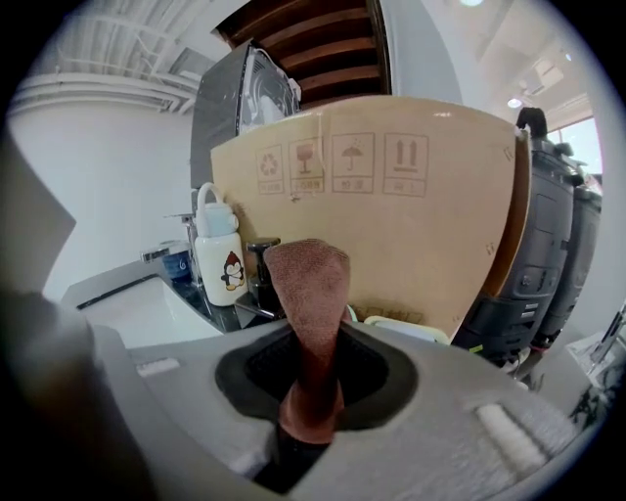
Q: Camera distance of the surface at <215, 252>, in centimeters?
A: 21.9cm
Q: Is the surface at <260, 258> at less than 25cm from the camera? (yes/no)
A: yes
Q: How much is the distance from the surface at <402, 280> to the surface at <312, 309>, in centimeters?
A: 16.2cm
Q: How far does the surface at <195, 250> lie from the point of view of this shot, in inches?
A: 11.0in
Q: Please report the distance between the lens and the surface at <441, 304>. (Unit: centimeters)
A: 17.8cm
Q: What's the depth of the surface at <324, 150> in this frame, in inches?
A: 6.4in
